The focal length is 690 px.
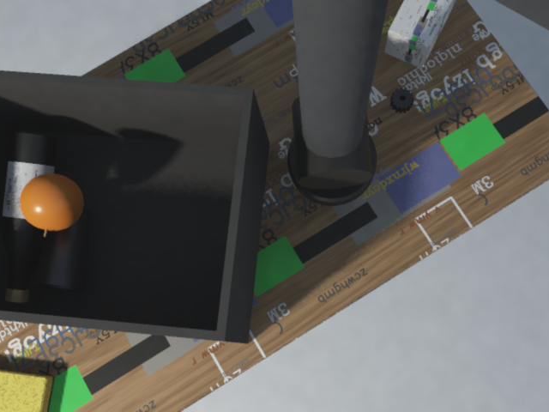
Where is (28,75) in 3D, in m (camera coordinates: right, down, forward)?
(-0.302, -0.161, 0.856)

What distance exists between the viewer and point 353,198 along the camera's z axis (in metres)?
0.999

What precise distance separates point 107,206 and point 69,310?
161 millimetres

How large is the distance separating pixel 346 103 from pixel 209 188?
40.0cm

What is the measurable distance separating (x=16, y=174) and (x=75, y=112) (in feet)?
0.376

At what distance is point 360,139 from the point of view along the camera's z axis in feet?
2.836

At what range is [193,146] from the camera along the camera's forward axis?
1.049 metres

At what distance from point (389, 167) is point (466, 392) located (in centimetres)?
96.4

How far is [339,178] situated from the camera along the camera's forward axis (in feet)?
2.945

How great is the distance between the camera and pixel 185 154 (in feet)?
3.435

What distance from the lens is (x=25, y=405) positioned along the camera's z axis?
96.2 centimetres

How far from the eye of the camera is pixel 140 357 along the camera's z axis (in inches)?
39.04

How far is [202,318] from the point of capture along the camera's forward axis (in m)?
0.993

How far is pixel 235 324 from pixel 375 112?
15.87 inches

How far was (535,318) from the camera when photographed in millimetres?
1776

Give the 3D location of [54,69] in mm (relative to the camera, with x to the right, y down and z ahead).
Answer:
(-644, -398, 2037)

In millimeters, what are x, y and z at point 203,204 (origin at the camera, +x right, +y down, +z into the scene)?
(-105, -2, 1028)
